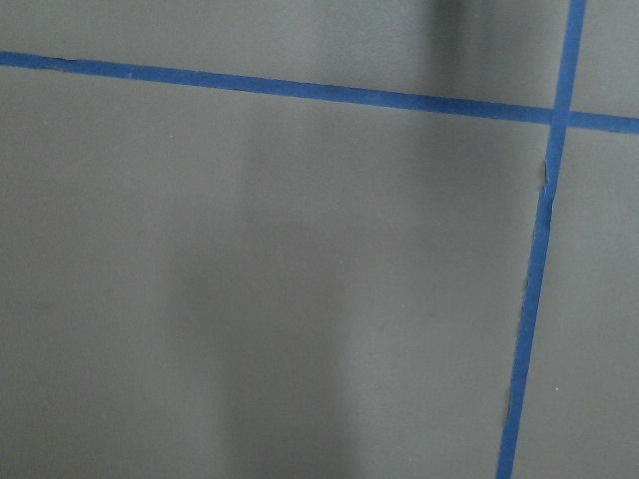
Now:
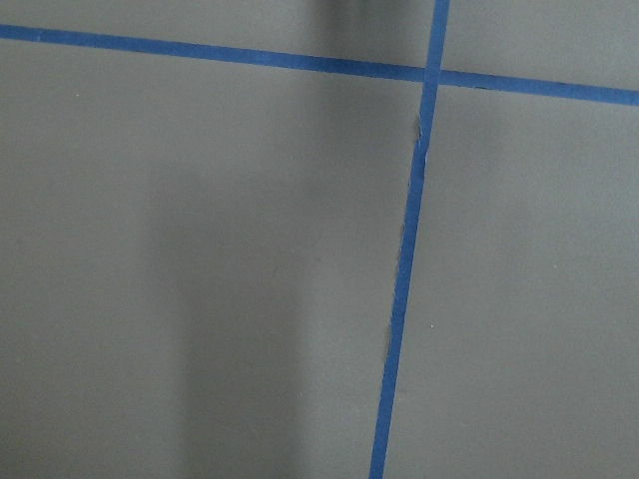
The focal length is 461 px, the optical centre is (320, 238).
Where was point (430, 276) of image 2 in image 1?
[555, 335]
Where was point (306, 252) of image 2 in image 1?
[417, 307]
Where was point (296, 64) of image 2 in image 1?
[409, 104]
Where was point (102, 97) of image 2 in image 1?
[197, 138]
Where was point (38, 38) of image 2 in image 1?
[129, 75]
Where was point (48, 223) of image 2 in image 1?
[136, 272]
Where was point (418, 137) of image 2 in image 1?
[544, 183]
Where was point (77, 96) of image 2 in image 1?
[170, 137]
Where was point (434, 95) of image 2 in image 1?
[563, 138]
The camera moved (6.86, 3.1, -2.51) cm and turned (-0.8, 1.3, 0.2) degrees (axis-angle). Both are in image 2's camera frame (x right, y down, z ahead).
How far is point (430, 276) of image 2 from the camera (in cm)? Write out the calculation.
Match in image 1: (555, 335)
Lens distortion: small
Without the rotation = (555, 335) rotated by (0.8, -1.3, -0.2) degrees = (542, 326)
Parallax in x = 542 - 430 = 112 px
Pixels from centre = 542 - 320 = 222 px
Depth = (focal length * move right - pixels from centre * move ahead) / parallax = (461 * 6.86 - 222 * (-2.51)) / 112 = (3162.46 - (-557.22)) / 112 = 3719.68 / 112 = 33.2 cm
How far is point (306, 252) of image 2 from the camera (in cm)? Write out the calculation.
Match in image 1: (417, 307)
Lens distortion: small
Without the rotation = (417, 307) rotated by (0.8, -1.3, -0.2) degrees = (406, 300)
Parallax in x = 406 - 306 = 100 px
Pixels from centre = 406 - 320 = 86 px
Depth = (focal length * move right - pixels from centre * move ahead) / parallax = (461 * 6.86 - 86 * (-2.51)) / 100 = (3162.46 - (-215.86)) / 100 = 3378.32 / 100 = 33.8 cm
